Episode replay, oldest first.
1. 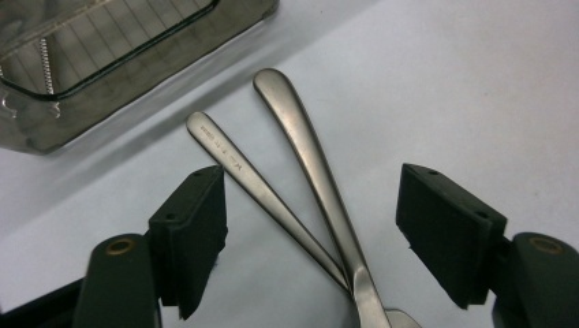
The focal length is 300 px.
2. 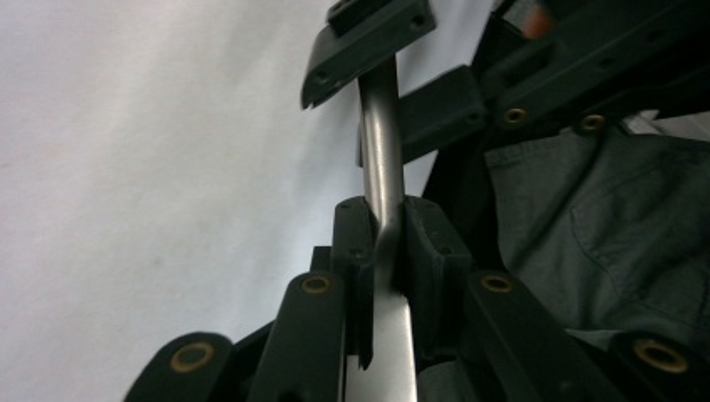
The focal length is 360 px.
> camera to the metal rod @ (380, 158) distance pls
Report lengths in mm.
Roughly 91 mm
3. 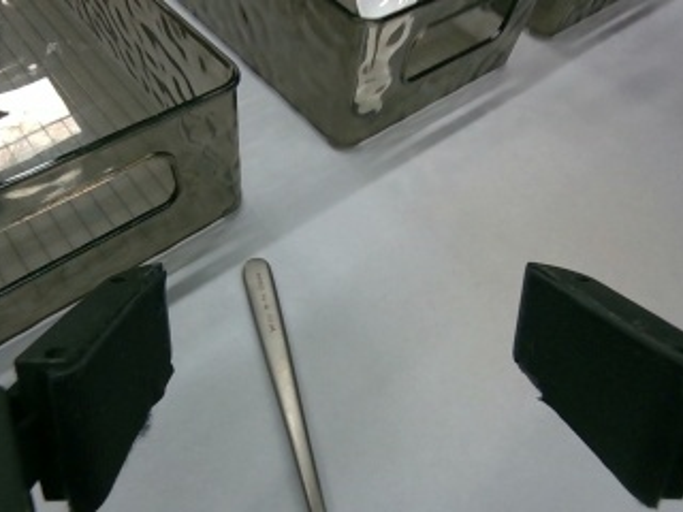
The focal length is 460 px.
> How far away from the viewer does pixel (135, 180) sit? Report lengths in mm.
Roughly 225 mm
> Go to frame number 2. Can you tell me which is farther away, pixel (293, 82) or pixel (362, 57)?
Pixel (293, 82)
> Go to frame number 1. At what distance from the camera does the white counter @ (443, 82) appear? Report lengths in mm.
Roughly 156 mm
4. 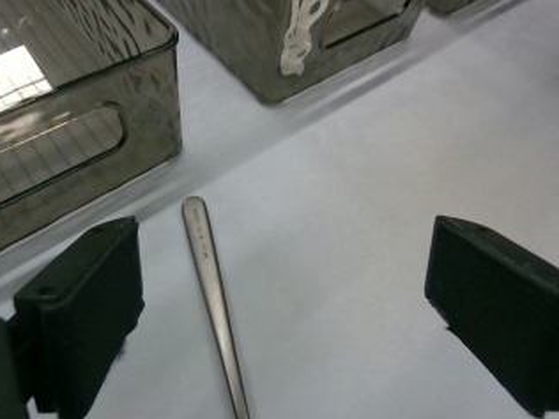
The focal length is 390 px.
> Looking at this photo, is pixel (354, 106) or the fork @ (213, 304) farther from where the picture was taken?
Pixel (354, 106)
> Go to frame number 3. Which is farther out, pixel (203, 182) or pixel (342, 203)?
Pixel (342, 203)
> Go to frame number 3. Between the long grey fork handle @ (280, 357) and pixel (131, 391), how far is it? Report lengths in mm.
Roughly 113 mm
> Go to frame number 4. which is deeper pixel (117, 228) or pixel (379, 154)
Pixel (379, 154)
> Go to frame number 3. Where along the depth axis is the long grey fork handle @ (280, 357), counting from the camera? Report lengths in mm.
Roughly 189 mm
